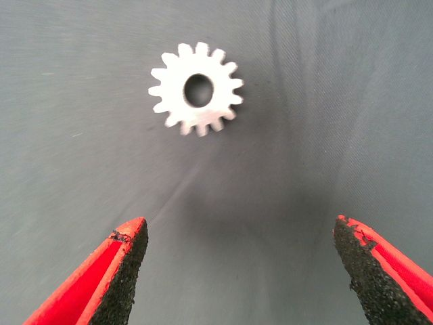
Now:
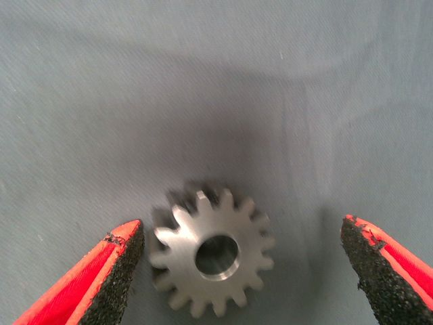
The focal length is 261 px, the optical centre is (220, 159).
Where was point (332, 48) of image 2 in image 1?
out of view
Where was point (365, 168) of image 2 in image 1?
[339, 56]
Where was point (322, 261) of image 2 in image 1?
[292, 133]
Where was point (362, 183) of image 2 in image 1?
[335, 69]
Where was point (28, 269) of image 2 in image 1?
[77, 104]
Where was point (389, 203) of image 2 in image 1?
[360, 91]
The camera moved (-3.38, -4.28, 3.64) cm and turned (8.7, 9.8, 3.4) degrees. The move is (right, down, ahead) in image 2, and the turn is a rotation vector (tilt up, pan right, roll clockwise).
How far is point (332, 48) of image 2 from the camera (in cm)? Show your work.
Match in image 1: out of view, so can't triangulate
Depth ≈ 12.0 cm
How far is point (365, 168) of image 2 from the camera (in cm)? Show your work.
Match in image 1: (339, 56)
Lens distortion: small
With the camera's turn undone = (339, 56) rotated by (-8.7, -9.8, -3.4) degrees = (280, 99)
Parallax in x = 280 − 365 = -85 px
Pixels from centre = 280 − 220 = 60 px
Depth = (focal length × move right − pixels from centre × move ahead) ÷ parallax = (261 × (-3.38) − 60 × 3.64) ÷ (-85) = (-882.18 − 218.4) ÷ (-85) = -1100.58 ÷ (-85) = 12.9 cm
